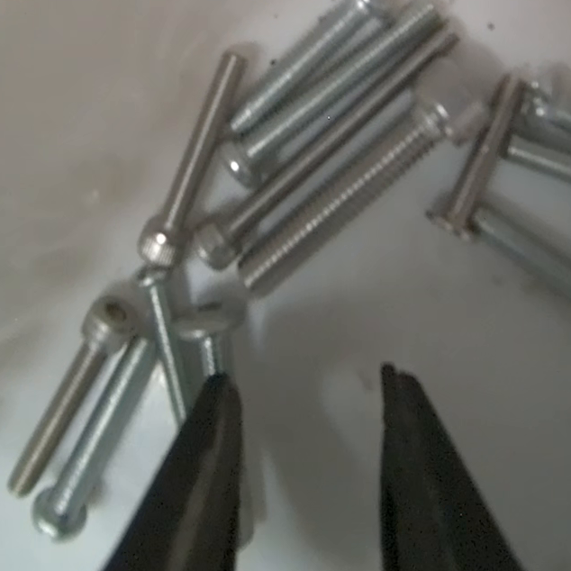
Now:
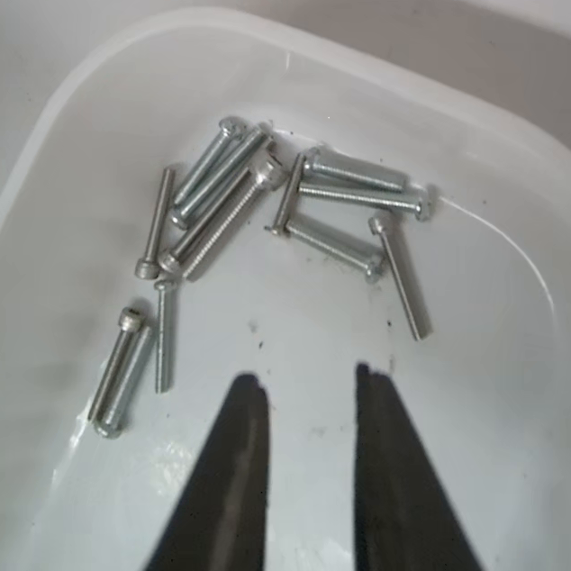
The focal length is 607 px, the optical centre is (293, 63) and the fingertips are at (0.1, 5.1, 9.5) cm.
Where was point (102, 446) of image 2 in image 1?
[44, 552]
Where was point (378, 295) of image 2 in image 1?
out of view
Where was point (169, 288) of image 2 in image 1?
[201, 283]
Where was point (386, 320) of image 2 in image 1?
out of view
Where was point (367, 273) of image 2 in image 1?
out of view
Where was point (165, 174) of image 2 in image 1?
[224, 65]
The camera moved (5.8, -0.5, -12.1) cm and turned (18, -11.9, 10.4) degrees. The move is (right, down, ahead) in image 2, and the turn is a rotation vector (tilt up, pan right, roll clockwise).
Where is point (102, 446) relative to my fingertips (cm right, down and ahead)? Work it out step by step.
Same point in image 1: (44, 552)
Lens distortion: small
Corrected for the turn = (44, 552) rotated by (-18, 11.9, -10.4) degrees = (253, 985)
Disparity in y = 985 - 446 = 539 px
Pixels from centre = 985 - 63 = 922 px
Depth = (focal length * move down - pixels from centre * move ahead) / disparity = (607 * (-0.5) - 922 * (-12.1)) / 539 = (-303.5 - (-11156.2)) / 539 = 10852.7 / 539 = 20.1 cm
Right of the camera ≈ -6.4 cm
Down from the camera ≈ 11.8 cm
Offset = (right, down, depth) - fingertips = (-6.4, 11.8, 20.1) - (0.1, 5.1, 9.5) = (-6.5, 6.7, 10.6) cm
Between the fingers? no
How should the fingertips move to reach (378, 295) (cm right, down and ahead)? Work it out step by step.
Same point in image 1: out of view, so can't triangulate
Depth by eye ≈ 18.9 cm
Right of the camera ≈ 2.7 cm
Down from the camera ≈ 6.7 cm
Offset = (right, down, depth) - fingertips = (2.7, 6.7, 18.9) - (0.1, 5.1, 9.5) = (2.6, 1.6, 9.4) cm
Between the fingers? no
